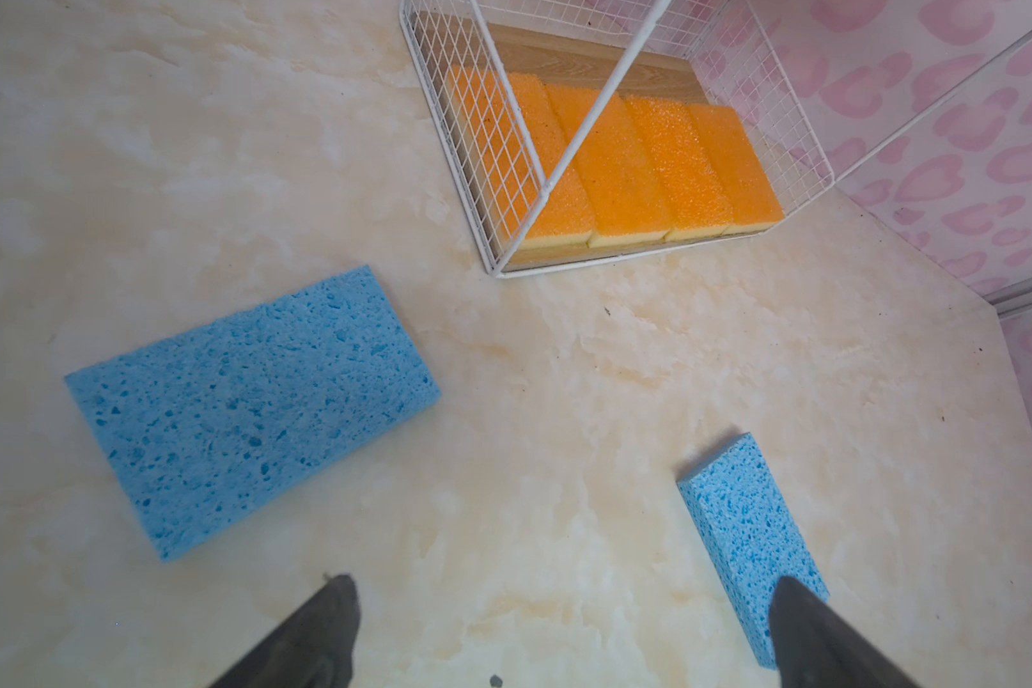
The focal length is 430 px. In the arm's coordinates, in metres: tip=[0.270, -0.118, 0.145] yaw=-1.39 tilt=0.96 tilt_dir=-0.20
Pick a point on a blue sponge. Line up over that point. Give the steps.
Blue sponge: at (245, 401)
Where the gripper would land: (423, 575)
Error right in the image ≈ -0.086 m
Error up in the image ≈ 0.065 m
Image right, in the arm's axes = (cos(yaw), sin(yaw)) = (cos(-1.39), sin(-1.39)) = (0.180, -0.984)
Image up, in the arm's axes = (-sin(yaw), cos(yaw)) = (0.984, 0.180)
Move = error right × image right + error up × image up = -0.086 × (0.180, -0.984) + 0.065 × (0.984, 0.180) = (0.048, 0.096) m
New position = tip + move = (0.270, -0.118) + (0.048, 0.096) = (0.318, -0.022) m
Length of the move = √(0.048² + 0.096²) = 0.107 m
Lined up before the move (within 0.02 m)? 0.107 ≥ 0.02, so no
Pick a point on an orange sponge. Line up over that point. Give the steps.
Orange sponge: at (719, 127)
Where the gripper would land: (423, 575)
Error right in the image ≈ 0.217 m
Error up in the image ≈ 0.343 m
Image right, in the arm's axes = (cos(yaw), sin(yaw)) = (cos(-1.39), sin(-1.39)) = (0.180, -0.984)
Image up, in the arm's axes = (-sin(yaw), cos(yaw)) = (0.984, 0.180)
Move = error right × image right + error up × image up = 0.217 × (0.180, -0.984) + 0.343 × (0.984, 0.180) = (0.377, -0.152) m
New position = tip + move = (0.270, -0.118) + (0.377, -0.152) = (0.647, -0.270) m
Length of the move = √(0.377² + (-0.152)²) = 0.406 m
Lined up before the move (within 0.02 m)? 0.406 ≥ 0.02, so no
